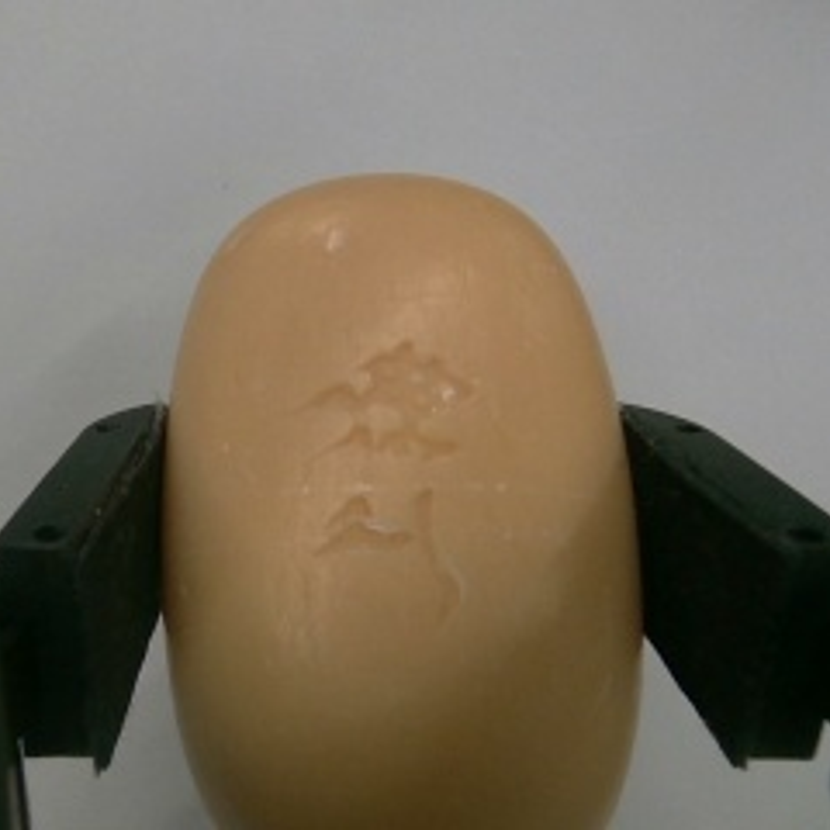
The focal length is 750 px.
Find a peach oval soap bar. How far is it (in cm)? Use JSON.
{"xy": [402, 561], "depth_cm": 7.5}
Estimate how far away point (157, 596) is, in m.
0.087
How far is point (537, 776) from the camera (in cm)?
7.5
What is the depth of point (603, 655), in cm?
7.9
